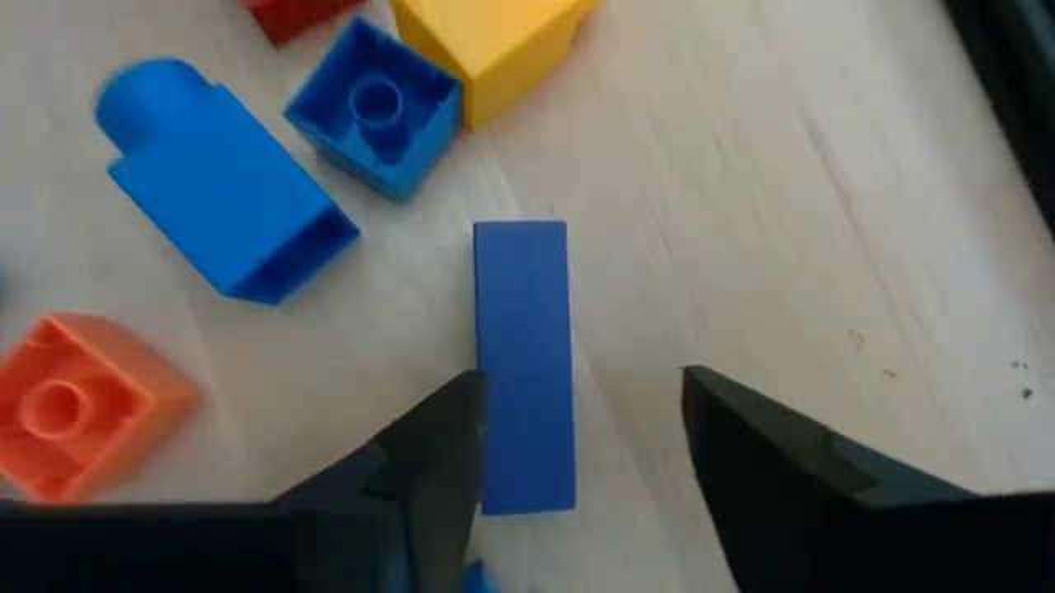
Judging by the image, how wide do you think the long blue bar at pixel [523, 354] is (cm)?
It measures about 2.3 cm.
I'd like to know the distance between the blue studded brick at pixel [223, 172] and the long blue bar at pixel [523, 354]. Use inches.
approx 3.1 in
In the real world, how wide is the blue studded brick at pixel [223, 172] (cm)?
My estimate is 3.0 cm.
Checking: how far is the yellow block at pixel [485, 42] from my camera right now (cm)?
I'd say 12.5 cm.
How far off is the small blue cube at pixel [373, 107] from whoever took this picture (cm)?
13.5 cm from the camera.
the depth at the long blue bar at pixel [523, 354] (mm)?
134 mm.
